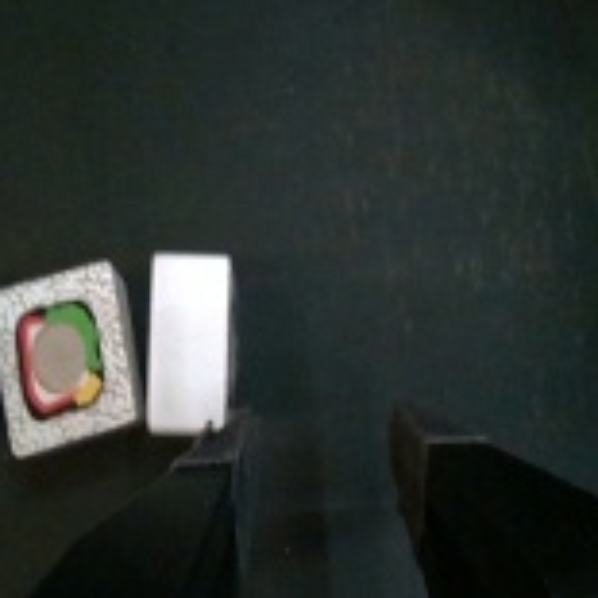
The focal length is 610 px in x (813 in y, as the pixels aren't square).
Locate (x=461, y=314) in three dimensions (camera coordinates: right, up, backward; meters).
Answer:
(0.052, -0.004, -0.196)

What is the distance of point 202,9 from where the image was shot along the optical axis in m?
0.21

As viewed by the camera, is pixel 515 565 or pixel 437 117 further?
pixel 437 117

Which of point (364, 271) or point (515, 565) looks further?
point (364, 271)

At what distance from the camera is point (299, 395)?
18.8cm

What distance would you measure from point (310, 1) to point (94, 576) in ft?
0.57

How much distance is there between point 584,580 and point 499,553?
0.01 m

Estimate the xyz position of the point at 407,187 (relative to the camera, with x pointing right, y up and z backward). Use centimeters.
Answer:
(3.6, 2.8, -20.4)

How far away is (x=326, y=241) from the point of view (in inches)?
7.84

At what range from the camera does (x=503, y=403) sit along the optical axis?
190mm

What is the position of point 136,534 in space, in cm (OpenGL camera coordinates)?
(-2.4, -2.6, -8.8)

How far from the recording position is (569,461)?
187mm

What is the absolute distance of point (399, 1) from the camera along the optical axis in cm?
21.5

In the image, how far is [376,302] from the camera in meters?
0.20

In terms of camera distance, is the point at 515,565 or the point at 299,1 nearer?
the point at 515,565

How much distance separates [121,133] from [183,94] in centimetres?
2.2

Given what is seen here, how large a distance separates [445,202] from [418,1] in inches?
2.15

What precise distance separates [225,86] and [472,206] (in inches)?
3.43

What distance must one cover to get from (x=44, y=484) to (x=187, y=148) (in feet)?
0.30

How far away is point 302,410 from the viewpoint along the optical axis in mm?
187

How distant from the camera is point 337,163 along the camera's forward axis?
0.670 feet
